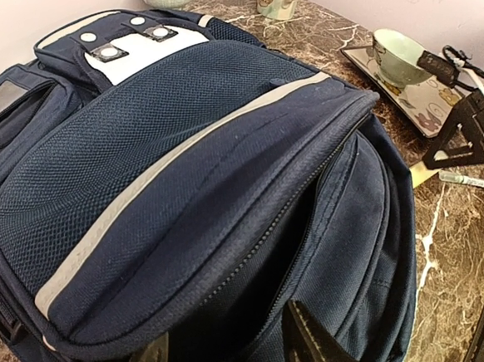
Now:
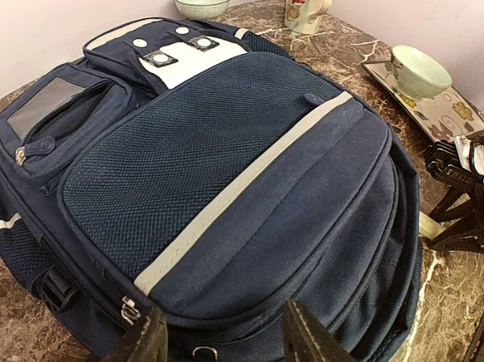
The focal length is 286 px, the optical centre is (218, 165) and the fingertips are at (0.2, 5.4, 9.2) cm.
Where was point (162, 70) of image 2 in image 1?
[109, 65]
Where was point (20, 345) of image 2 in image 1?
out of view
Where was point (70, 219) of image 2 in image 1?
out of view
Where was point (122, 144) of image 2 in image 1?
[56, 156]
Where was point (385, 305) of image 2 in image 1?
[377, 336]
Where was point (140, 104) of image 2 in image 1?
[82, 105]
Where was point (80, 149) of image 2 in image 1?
[14, 162]
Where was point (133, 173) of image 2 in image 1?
[65, 189]
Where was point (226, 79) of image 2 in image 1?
[179, 69]
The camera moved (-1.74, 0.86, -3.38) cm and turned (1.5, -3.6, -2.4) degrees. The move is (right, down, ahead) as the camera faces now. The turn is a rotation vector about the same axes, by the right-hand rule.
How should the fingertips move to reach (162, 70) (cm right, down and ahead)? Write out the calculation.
Same point in image 1: (109, 65)
Lens distortion: too large to triangulate
Depth ~ 23.3 cm
Right of the camera ~ -4.8 cm
Down from the camera ~ -8.2 cm
From the fingertips = (right, down, depth) - fingertips = (-4.8, -8.2, 23.3) - (0.2, 5.4, 9.2) = (-5.0, -13.6, 14.1) cm
Is that point where the fingertips would close? no
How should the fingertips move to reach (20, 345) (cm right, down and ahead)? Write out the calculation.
Same point in image 1: out of view, so can't triangulate
Depth ~ 18.0 cm
Right of the camera ~ -18.2 cm
Down from the camera ~ 16.5 cm
From the fingertips = (right, down, depth) - fingertips = (-18.2, 16.5, 18.0) - (0.2, 5.4, 9.2) = (-18.4, 11.1, 8.8) cm
Is that point where the fingertips would close? no
